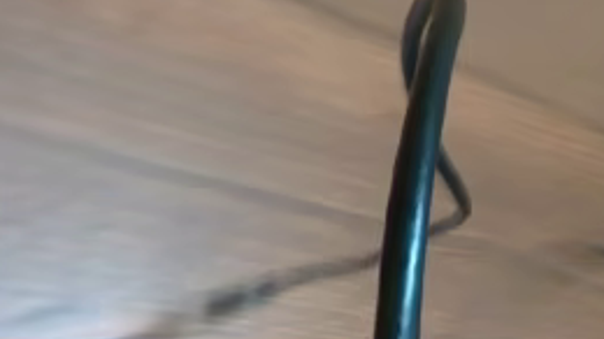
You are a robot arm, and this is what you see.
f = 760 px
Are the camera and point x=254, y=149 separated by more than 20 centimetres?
Yes.

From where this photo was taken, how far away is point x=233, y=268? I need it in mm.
Around 458 millimetres.

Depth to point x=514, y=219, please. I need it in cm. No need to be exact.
Around 60 centimetres.

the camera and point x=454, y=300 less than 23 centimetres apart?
No.

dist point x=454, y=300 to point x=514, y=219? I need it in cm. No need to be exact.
Around 11 centimetres.

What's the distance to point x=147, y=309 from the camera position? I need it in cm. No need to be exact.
Around 42 centimetres.

